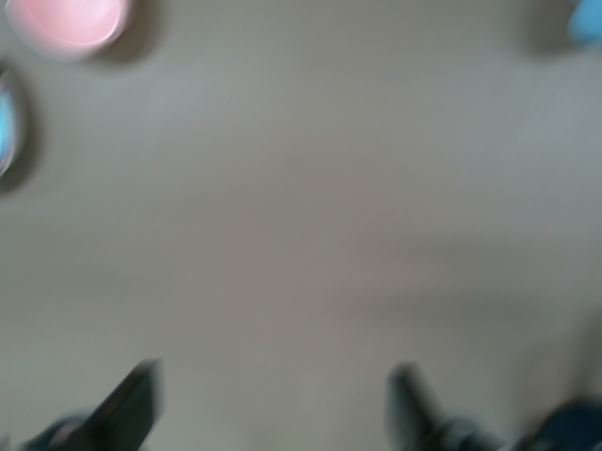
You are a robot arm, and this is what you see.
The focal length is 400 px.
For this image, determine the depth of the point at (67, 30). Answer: About 49.9 centimeters from the camera.
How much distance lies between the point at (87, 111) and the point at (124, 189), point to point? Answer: They're about 11.3 centimeters apart.
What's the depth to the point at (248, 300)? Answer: It's 57.7 centimeters away.
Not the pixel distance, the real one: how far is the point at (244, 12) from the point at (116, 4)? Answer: That's roughly 15.8 centimeters.
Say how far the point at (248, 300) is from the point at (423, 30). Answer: About 43.2 centimeters.
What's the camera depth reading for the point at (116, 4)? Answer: 49.6 centimeters from the camera.
